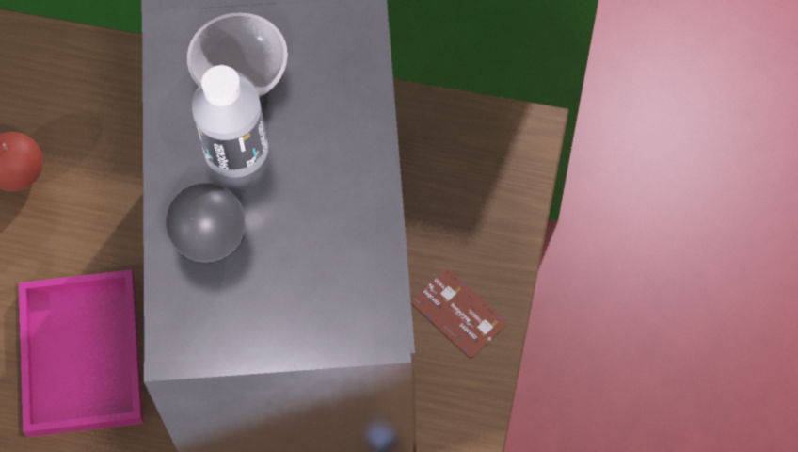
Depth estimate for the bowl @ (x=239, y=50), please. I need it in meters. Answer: Approximately 1.44 m
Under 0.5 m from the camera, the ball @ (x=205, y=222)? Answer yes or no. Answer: No
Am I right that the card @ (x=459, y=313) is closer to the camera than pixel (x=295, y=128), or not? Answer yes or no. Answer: No
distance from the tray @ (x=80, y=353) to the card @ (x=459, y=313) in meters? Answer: Approximately 0.38 m
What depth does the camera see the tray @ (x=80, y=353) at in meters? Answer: Approximately 1.62 m
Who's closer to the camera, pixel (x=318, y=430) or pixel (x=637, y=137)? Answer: Pixel (x=318, y=430)
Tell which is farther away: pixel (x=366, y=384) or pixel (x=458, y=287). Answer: Pixel (x=458, y=287)
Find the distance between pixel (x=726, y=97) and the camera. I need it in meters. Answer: Approximately 2.74 m
